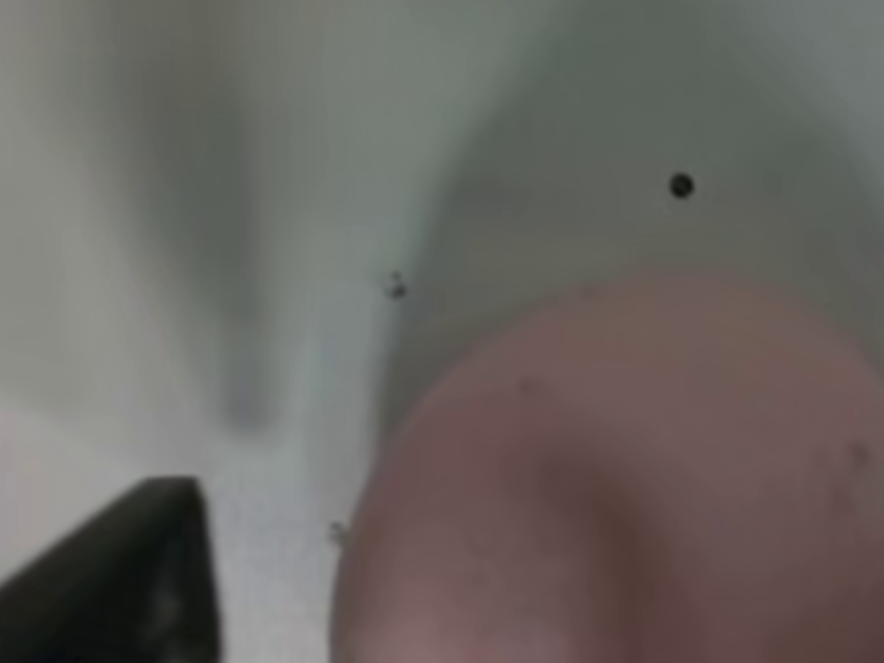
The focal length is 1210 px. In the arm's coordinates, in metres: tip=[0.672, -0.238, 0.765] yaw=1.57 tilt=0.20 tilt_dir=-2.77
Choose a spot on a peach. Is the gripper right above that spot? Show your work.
Peach: at (643, 510)
Going straight down, the gripper lands at: (622, 554)
Gap right in the picture ≈ 0.002 m
Gap up in the picture ≈ 0.008 m
Picture right, in the arm's axes = (cos(yaw), sin(yaw)) = (cos(1.57), sin(1.57)) = (0.001, 1.000)
Picture up, in the arm's axes = (-sin(yaw), cos(yaw)) = (-1.000, 0.001)
Move = gap right × picture right + gap up × picture up = 0.002 × (0.001, 1.000) + 0.008 × (-1.000, 0.001) = (-0.008, 0.002) m
Target = tip + move = (0.672, -0.238) + (-0.008, 0.002) = (0.664, -0.236) m
Distance to move = √((-0.008)² + 0.002²) = 0.008 m
Lined up (within 0.02 m)? 0.008 < 0.02, so yes
